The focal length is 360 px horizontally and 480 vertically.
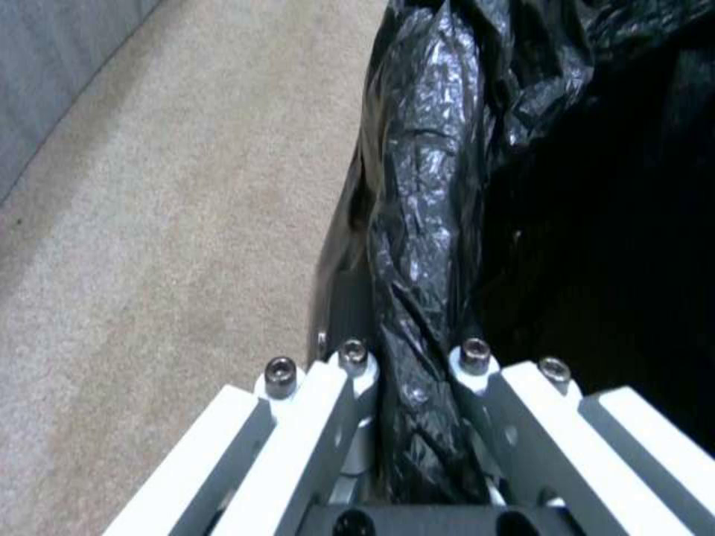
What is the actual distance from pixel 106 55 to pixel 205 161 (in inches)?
6.85

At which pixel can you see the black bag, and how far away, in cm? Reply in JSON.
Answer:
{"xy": [424, 245], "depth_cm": 11.0}

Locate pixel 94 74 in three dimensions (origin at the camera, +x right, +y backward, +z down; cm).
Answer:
(-31.9, -42.9, -17.4)

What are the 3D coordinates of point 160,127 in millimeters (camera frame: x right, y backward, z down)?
(-231, -417, -122)

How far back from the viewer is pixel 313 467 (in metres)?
0.07

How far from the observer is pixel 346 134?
444 millimetres

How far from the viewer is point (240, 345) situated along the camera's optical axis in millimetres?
338

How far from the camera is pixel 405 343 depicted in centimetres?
10.3

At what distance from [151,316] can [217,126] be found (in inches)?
7.33

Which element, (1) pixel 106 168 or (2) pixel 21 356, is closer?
(2) pixel 21 356

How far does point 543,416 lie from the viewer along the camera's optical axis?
0.253 ft

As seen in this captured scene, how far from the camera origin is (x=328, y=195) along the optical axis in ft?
1.33

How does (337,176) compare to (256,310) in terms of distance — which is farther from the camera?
(337,176)

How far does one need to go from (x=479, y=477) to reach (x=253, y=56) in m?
0.49

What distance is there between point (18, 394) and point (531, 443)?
0.39 m

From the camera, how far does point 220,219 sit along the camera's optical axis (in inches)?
15.11

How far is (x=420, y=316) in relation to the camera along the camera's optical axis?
105 millimetres
